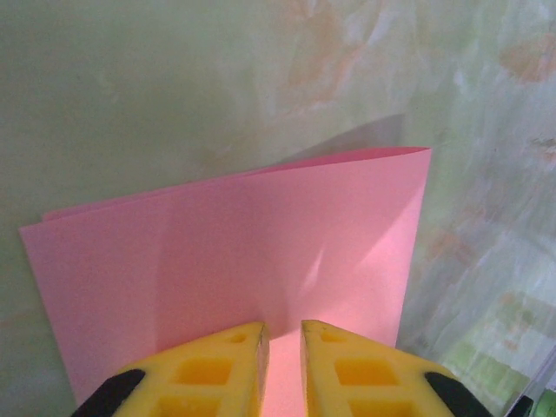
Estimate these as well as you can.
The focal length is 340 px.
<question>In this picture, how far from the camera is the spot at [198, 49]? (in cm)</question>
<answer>6</answer>
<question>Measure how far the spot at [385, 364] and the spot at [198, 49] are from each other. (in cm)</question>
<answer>7</answer>
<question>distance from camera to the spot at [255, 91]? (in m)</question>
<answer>0.07</answer>
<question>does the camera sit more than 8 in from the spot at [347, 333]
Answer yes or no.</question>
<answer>no</answer>
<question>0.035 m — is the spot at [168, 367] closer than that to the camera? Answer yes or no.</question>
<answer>no</answer>
